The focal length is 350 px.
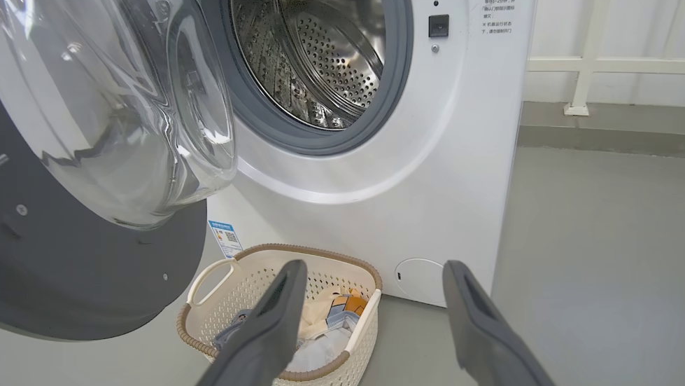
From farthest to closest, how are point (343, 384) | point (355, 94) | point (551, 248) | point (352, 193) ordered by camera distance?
point (355, 94)
point (551, 248)
point (352, 193)
point (343, 384)

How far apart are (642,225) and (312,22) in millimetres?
835

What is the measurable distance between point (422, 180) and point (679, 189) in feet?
2.610

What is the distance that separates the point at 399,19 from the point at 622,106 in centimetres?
109.6

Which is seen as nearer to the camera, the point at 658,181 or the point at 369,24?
the point at 369,24

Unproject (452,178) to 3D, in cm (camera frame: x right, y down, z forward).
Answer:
(13.7, -1.7, 43.1)

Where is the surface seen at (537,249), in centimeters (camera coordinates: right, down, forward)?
(39.9, 11.6, 68.3)

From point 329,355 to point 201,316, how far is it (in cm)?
21.2

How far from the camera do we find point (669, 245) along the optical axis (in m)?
0.636

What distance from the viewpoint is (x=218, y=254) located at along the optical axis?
0.813 m

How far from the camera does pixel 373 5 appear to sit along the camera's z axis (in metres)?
0.699

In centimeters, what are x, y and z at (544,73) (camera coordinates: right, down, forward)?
(65.7, -39.2, 111.4)

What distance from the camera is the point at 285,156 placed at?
559 mm

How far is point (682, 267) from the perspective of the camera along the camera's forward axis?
583 millimetres

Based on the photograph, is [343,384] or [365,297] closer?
[343,384]

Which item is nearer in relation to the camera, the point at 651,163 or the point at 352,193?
the point at 352,193

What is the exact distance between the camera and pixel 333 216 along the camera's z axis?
560 millimetres

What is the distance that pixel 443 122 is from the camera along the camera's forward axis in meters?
0.404

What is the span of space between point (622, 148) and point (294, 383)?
1105mm

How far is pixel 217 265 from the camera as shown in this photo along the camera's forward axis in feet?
1.820

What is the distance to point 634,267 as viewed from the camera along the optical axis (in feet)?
1.974

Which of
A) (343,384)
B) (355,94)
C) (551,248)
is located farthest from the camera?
(355,94)

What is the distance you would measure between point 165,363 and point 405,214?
1.572ft
